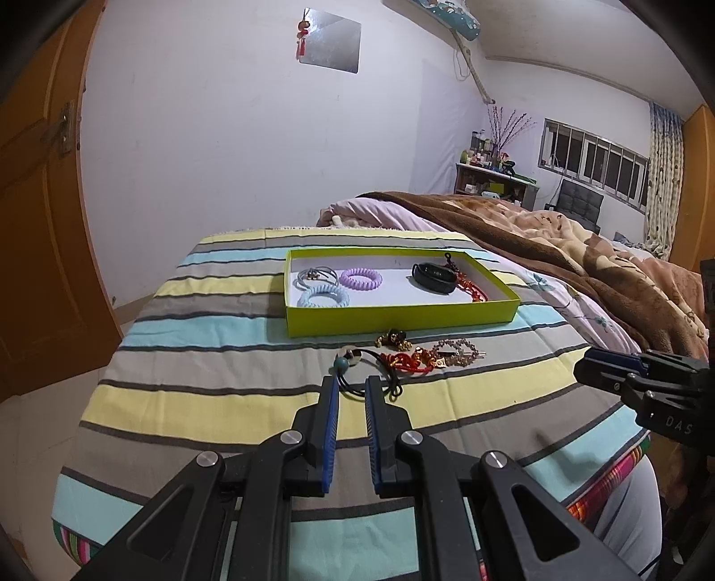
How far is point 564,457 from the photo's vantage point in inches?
6.01

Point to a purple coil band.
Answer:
[359,278]

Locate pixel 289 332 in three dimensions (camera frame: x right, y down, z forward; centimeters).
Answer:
(-6.3, 2.0, 25.9)

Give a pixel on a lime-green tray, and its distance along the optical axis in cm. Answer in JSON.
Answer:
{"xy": [401, 315], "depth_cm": 27.1}

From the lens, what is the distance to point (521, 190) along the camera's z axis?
1991 millimetres

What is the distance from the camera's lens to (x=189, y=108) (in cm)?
78.7

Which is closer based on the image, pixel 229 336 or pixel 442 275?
pixel 229 336

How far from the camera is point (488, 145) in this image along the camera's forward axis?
215.4cm

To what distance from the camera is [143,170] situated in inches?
31.62

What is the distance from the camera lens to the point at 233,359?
23.0 cm

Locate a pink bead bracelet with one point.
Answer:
(456, 348)

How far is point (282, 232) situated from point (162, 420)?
435mm

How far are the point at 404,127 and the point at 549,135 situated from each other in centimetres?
158.2

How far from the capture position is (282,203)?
135.8cm

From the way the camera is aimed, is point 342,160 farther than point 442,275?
Yes

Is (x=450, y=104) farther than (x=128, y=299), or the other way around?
(x=450, y=104)

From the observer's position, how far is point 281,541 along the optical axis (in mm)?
40

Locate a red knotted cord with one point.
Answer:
(409,361)

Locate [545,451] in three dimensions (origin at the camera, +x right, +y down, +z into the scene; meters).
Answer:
(0.155, 0.113, 0.162)

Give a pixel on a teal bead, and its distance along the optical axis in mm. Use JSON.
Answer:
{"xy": [340, 364], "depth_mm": 230}

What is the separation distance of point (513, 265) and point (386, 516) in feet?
2.09

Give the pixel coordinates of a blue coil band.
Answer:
(322, 296)

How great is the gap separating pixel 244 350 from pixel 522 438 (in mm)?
257
